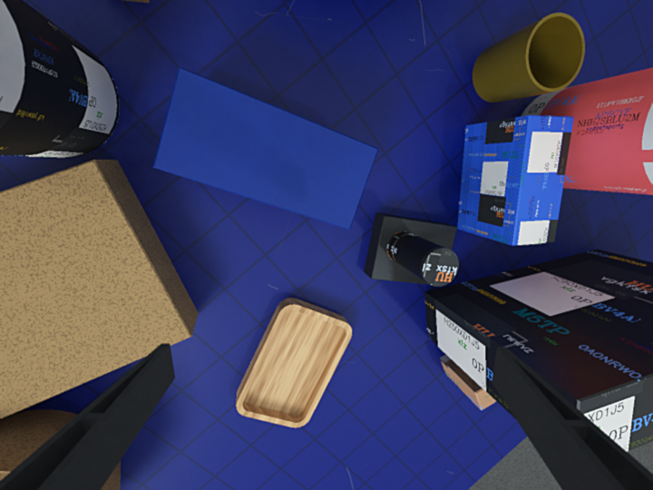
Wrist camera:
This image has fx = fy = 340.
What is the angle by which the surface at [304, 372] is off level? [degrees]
0 deg
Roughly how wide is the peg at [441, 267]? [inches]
0.9 inches
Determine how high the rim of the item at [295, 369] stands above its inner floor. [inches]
0.3 inches
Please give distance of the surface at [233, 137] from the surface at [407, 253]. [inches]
4.9 inches
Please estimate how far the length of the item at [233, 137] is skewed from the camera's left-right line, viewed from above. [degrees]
20 deg
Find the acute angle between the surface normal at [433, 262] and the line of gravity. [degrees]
0 deg
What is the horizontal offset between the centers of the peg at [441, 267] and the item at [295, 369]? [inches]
4.8 inches
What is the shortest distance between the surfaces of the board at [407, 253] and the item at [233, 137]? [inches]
1.4 inches
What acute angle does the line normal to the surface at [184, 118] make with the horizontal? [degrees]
90 deg
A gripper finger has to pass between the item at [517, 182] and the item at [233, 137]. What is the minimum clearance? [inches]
3.7 inches
